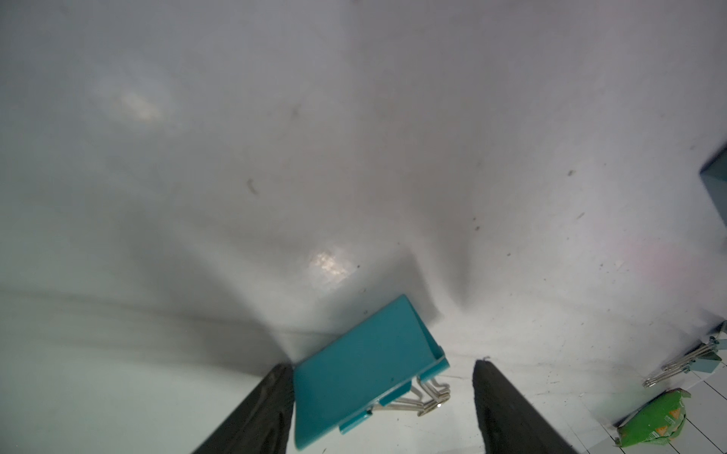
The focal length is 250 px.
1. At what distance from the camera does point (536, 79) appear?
6 cm
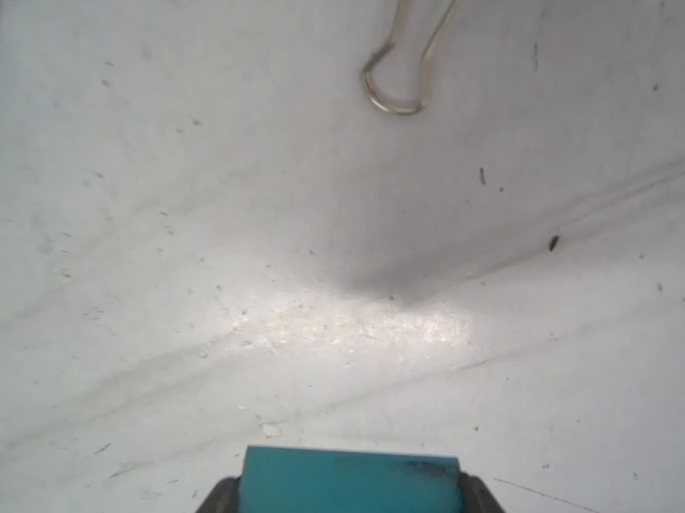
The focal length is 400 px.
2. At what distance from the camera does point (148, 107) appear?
13 cm
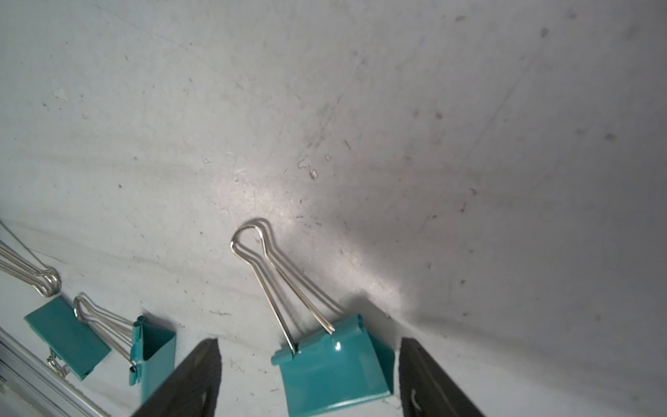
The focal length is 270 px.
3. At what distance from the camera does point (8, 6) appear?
10 cm
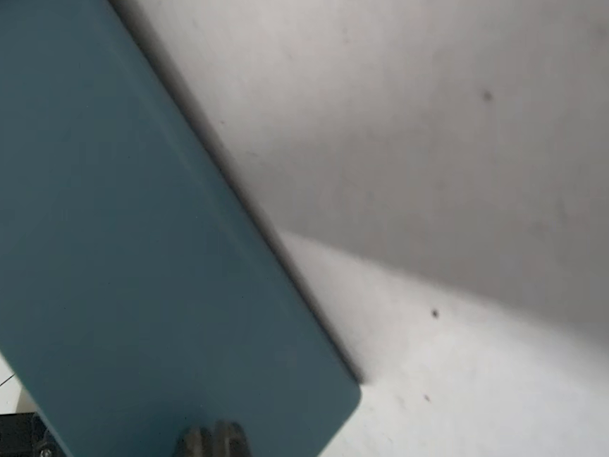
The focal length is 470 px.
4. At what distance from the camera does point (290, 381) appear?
11 cm
